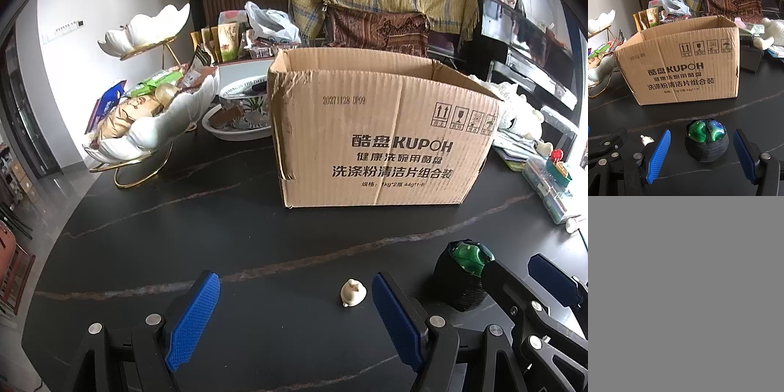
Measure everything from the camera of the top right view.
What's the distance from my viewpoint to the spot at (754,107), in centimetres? 22.9
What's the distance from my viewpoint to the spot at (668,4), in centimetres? 116.1
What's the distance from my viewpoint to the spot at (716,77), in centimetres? 22.3
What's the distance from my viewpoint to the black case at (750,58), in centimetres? 31.6
